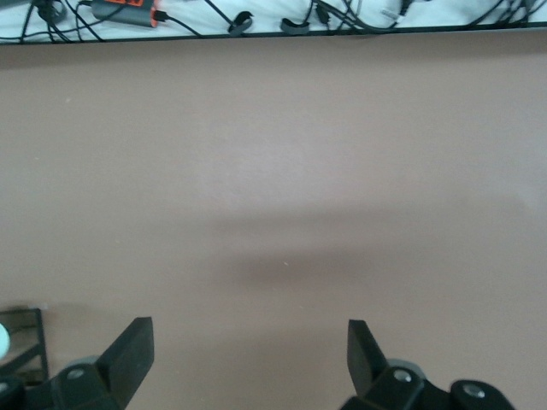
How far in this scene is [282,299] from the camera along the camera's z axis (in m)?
0.56

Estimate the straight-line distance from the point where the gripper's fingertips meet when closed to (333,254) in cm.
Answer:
40.6

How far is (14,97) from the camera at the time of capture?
1.768 feet

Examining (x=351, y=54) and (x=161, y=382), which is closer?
(x=351, y=54)

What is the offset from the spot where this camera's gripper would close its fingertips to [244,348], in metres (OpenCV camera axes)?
(-0.042, 0.184, 0.402)

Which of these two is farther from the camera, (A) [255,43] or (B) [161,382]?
(B) [161,382]

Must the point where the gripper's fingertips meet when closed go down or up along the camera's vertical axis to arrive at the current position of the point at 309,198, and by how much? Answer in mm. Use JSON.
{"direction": "up", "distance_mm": 73}

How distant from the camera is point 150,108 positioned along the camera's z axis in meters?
0.54

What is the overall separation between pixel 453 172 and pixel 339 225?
208mm

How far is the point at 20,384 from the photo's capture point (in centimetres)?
10.2

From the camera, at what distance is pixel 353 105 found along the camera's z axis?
538 millimetres

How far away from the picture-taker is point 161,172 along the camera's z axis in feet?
1.79

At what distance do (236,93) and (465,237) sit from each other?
0.45 metres

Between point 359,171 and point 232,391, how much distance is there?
437mm

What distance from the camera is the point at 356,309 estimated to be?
0.56 meters

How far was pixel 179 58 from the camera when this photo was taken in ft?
1.75

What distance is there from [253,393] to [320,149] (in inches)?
17.12

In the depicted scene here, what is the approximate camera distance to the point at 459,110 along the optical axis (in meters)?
0.54

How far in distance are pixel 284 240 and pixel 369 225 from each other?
0.475 feet

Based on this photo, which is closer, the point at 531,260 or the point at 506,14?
the point at 506,14

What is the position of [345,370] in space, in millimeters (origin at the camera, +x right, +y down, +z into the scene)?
(121, 283, 568)

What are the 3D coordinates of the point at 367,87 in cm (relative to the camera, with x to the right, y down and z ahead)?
(14.9, -19.4, 53.6)

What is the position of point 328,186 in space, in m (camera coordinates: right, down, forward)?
(0.087, -0.033, 0.547)

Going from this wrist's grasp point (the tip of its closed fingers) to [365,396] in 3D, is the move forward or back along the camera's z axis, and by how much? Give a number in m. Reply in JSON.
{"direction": "back", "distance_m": 0.070}

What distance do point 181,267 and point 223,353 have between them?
0.540 ft
